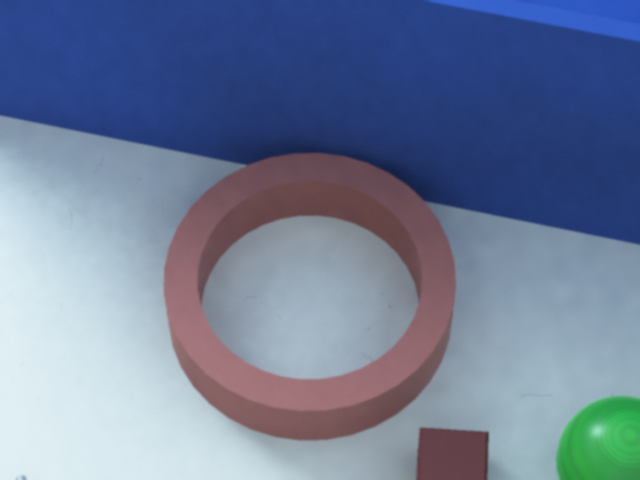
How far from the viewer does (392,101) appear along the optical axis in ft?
2.240

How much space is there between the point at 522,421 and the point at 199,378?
11.0cm

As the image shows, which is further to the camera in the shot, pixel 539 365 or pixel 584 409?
pixel 539 365

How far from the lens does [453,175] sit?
714mm

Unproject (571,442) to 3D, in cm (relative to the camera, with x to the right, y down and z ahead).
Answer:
(8.0, 6.4, 65.1)

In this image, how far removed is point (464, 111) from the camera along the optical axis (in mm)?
678

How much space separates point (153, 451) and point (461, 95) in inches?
6.18

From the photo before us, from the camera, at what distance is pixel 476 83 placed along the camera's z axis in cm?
66.2

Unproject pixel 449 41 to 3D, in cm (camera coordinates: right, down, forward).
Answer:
(4.1, -6.3, 64.6)

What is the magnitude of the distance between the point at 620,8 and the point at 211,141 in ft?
0.542

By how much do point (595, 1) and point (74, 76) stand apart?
20.1 centimetres

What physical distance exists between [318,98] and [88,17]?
0.268 feet

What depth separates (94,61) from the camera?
705mm

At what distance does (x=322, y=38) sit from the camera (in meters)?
0.661

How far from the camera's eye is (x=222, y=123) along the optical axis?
720 mm

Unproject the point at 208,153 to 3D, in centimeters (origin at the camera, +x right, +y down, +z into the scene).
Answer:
(-4.0, -3.1, 74.1)

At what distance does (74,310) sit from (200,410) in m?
0.059

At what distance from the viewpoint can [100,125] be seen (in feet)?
2.432

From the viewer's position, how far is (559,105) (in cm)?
66.2
